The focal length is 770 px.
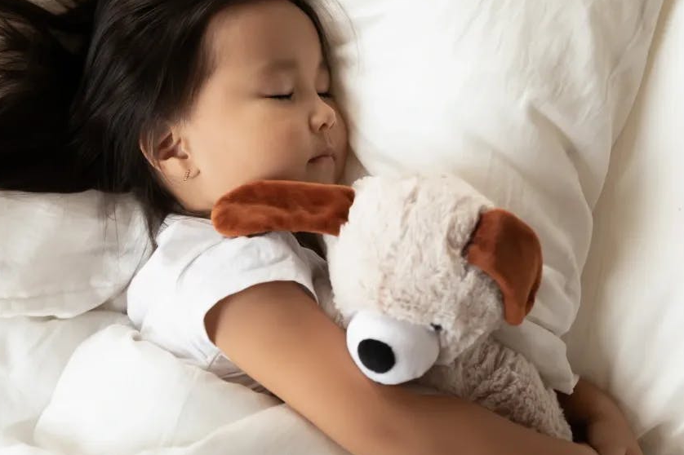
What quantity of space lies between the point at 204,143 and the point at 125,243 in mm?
154

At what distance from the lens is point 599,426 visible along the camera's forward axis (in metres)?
0.81

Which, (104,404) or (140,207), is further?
(140,207)

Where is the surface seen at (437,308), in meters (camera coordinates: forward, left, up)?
(0.57, -0.07, -0.06)

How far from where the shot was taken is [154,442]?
70cm

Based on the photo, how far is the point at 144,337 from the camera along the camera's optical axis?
817 millimetres

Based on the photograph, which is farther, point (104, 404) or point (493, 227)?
point (104, 404)

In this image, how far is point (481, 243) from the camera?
0.57 meters

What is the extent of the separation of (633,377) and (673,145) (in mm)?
236

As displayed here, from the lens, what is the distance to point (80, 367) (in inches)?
30.7

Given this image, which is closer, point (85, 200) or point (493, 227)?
point (493, 227)

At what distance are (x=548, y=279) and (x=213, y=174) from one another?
14.2 inches

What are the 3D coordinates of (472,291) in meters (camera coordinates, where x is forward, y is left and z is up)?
(0.58, -0.10, -0.05)

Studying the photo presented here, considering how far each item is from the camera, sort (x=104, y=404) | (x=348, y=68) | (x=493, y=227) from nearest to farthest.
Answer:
(x=493, y=227) → (x=104, y=404) → (x=348, y=68)

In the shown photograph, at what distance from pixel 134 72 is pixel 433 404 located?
1.56 ft

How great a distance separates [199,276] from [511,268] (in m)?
0.32

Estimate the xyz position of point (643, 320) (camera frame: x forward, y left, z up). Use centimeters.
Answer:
(78, -30, -9)

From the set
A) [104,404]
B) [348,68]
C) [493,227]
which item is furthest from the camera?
[348,68]

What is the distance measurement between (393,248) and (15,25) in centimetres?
58

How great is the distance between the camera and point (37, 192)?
2.80 feet

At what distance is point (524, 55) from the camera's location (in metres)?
0.76

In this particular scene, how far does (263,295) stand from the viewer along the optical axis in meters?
0.73

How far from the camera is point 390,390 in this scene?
680mm
